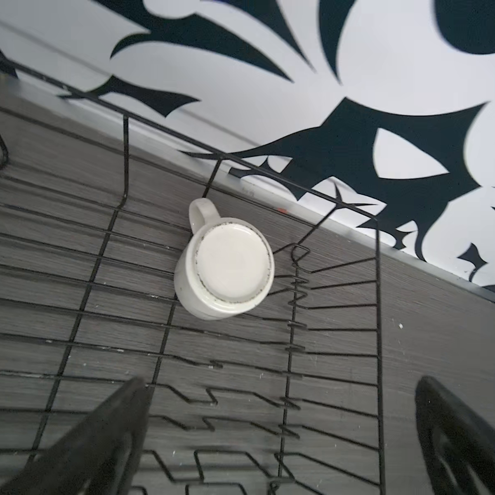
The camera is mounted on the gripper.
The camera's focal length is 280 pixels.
From the wrist camera's view, if the gripper slides right, is it moving toward or away from the white mug?
[A] toward
[B] away from

[B]

Suppose the white mug stays put and the gripper edges left from the camera's view. Does the gap between them shrink?
[A] yes
[B] no

[A]

